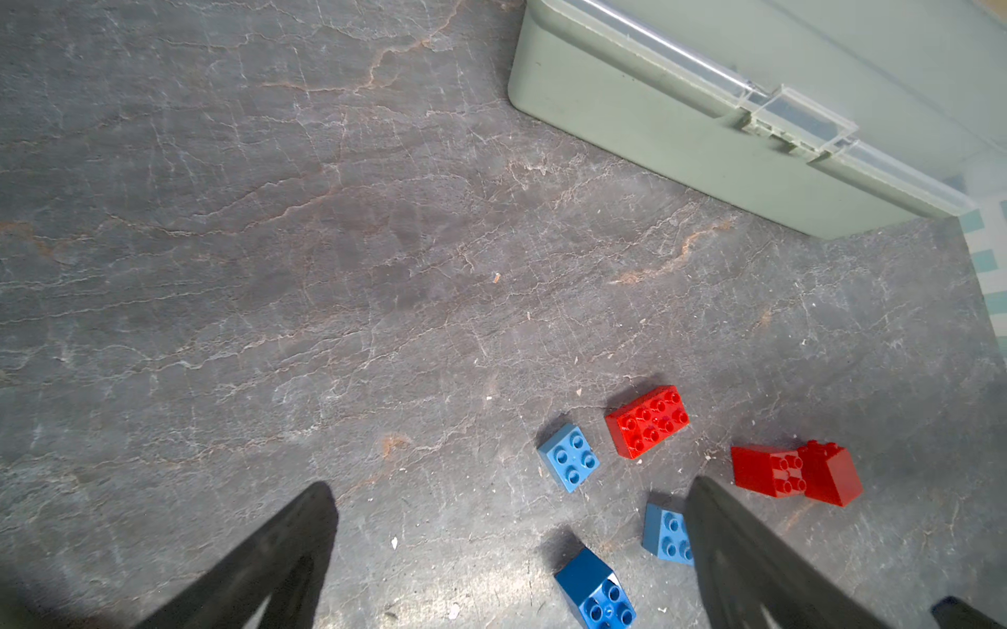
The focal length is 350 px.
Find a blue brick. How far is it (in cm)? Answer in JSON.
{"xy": [571, 462], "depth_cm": 25.6}
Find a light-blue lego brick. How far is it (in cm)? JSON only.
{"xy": [666, 538], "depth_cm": 27.0}
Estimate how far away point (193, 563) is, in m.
0.20
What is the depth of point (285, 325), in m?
0.23
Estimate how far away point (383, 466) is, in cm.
23.6
